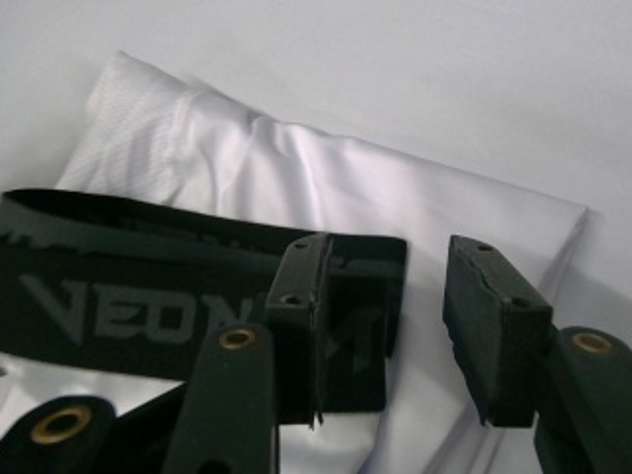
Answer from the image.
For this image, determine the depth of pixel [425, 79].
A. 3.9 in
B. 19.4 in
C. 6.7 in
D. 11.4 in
C. 6.7 in
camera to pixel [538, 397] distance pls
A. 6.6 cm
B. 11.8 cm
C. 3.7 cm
A. 6.6 cm
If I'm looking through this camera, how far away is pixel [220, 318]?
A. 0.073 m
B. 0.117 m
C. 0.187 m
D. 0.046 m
B. 0.117 m
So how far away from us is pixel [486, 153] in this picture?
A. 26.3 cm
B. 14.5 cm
B. 14.5 cm
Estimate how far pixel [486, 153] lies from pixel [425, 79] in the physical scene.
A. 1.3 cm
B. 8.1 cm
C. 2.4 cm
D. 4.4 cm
D. 4.4 cm
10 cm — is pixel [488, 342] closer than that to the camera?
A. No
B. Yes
B. Yes
